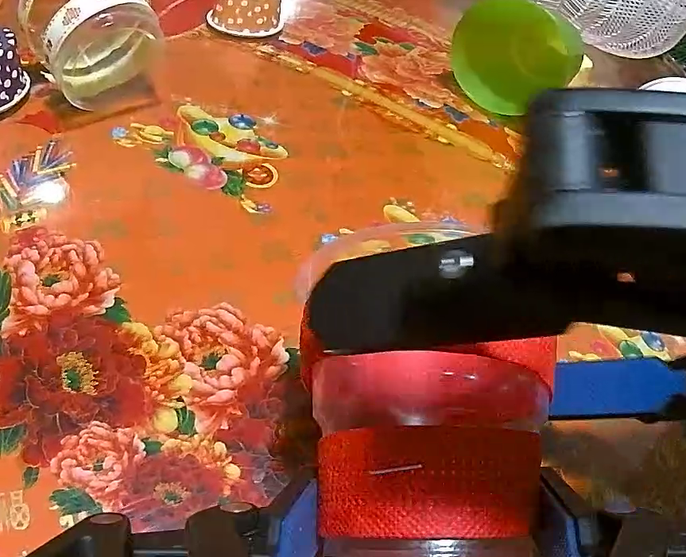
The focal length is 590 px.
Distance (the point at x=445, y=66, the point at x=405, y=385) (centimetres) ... 31.2
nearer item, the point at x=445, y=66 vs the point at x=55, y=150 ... point at x=55, y=150
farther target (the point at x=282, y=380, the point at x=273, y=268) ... point at x=273, y=268
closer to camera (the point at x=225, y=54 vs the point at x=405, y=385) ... point at x=405, y=385
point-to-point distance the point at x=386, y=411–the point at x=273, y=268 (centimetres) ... 11.4
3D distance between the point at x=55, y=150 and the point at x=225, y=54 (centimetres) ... 12.3
